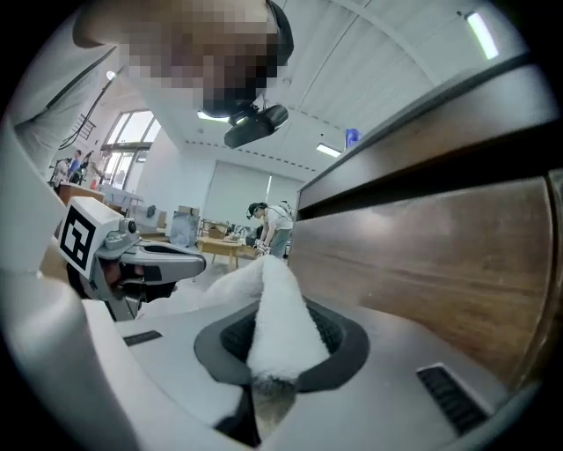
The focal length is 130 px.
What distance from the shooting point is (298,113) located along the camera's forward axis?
2.11 metres

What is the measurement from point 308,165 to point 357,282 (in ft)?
14.88

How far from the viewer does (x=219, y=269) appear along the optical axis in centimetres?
194.1

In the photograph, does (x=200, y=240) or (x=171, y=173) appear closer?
(x=200, y=240)

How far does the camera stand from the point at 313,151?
3.35 metres

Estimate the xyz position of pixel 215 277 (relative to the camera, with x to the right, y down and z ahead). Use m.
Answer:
(-0.900, 0.684, 1.561)

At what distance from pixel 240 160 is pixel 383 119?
3.92 meters

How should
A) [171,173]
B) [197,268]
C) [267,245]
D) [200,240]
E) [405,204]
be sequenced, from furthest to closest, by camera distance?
[171,173] > [267,245] > [200,240] > [197,268] > [405,204]

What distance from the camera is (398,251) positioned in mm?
93

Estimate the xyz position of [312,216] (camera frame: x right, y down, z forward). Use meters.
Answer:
(0.065, -0.021, 0.296)

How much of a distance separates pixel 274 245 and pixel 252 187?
8.951ft

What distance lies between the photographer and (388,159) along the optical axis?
0.348 feet

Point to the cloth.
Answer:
(276, 318)

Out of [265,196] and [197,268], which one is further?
[265,196]

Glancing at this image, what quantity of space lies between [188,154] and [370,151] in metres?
5.08

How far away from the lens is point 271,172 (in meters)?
4.27

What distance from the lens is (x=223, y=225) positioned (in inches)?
149.66

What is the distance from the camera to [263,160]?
4088 millimetres
